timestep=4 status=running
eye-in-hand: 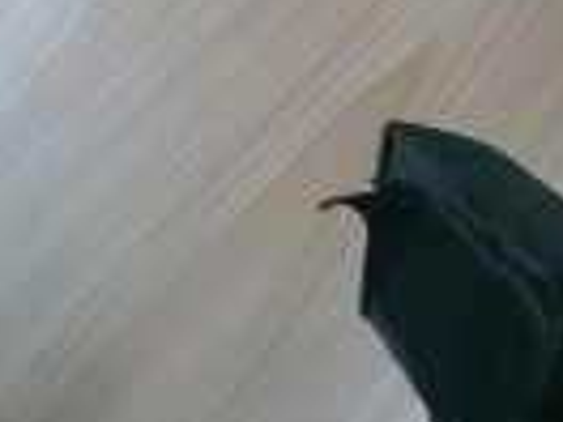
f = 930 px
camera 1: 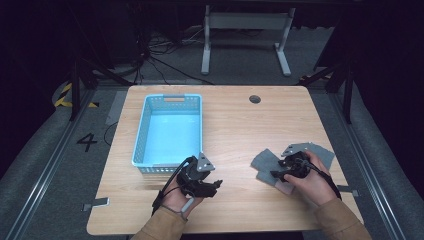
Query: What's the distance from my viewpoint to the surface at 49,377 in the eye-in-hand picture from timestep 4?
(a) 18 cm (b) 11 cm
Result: a
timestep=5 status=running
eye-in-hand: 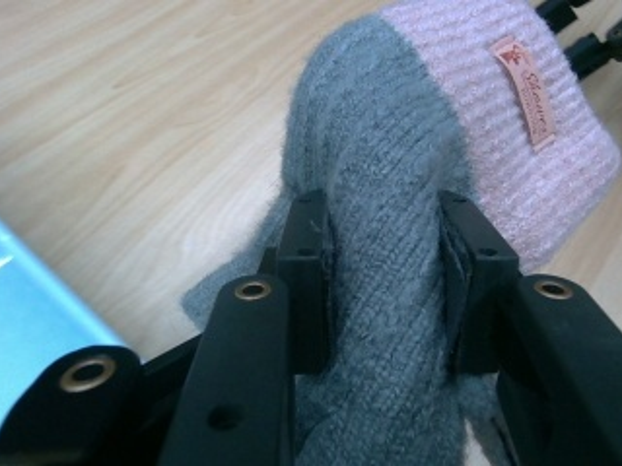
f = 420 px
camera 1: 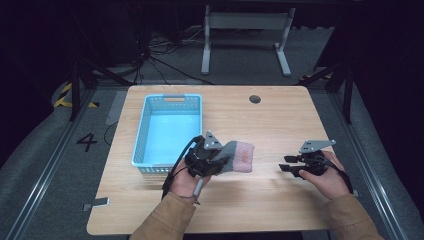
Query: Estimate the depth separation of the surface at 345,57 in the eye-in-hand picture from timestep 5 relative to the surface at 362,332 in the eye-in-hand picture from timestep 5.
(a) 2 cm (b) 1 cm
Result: a
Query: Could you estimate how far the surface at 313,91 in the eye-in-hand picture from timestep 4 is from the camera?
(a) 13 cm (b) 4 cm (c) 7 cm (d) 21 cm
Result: d
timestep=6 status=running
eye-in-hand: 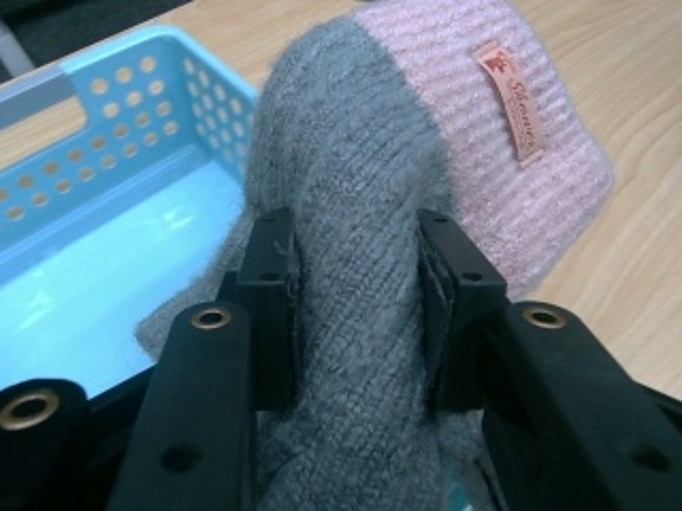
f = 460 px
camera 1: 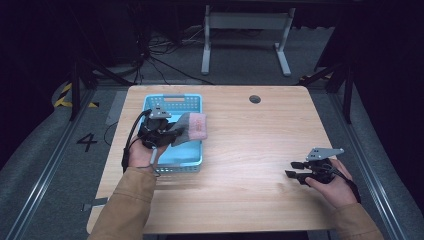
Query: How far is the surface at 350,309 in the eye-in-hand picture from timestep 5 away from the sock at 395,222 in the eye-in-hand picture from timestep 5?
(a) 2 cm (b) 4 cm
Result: a
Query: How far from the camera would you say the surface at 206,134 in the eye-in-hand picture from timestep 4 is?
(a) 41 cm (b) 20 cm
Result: b
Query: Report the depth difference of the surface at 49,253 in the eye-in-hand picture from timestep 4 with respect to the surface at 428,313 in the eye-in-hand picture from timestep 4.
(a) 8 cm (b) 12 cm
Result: a
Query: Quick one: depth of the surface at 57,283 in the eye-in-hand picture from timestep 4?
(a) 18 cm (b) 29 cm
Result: a
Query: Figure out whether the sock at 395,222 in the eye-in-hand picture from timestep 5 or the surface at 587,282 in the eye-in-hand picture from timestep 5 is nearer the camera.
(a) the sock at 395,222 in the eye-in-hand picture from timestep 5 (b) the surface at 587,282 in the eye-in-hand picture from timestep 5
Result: a
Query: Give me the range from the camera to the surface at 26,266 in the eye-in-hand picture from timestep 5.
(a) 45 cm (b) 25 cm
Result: b
